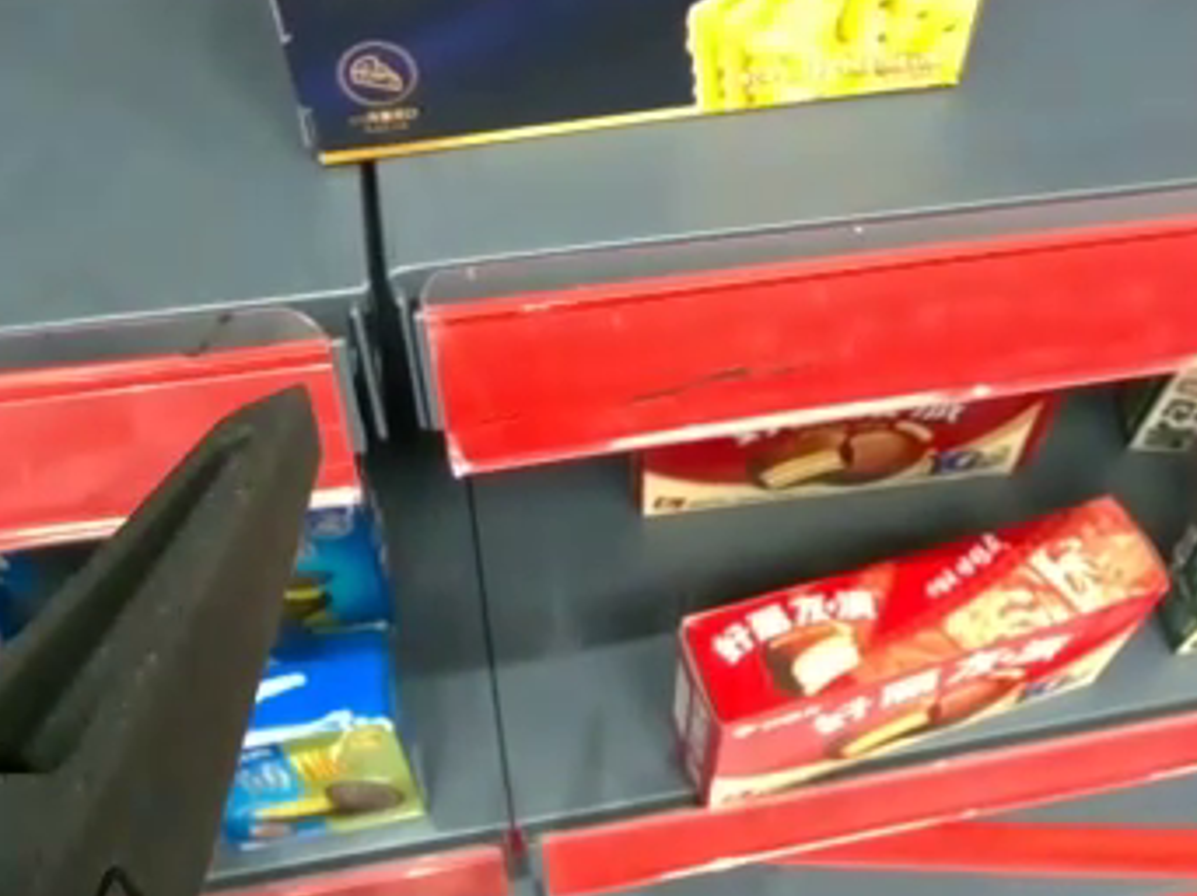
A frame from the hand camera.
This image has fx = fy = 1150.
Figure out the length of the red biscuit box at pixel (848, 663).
23.5 centimetres.

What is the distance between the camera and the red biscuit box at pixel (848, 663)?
50.0 centimetres.

